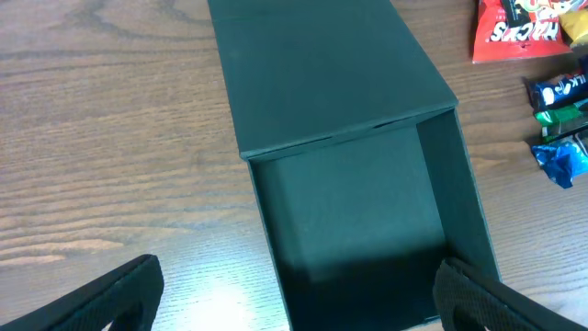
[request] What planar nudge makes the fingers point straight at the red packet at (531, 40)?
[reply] That's 276 mm to the right and 51 mm up.
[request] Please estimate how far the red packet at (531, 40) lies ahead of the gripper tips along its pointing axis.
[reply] 306 mm or so.
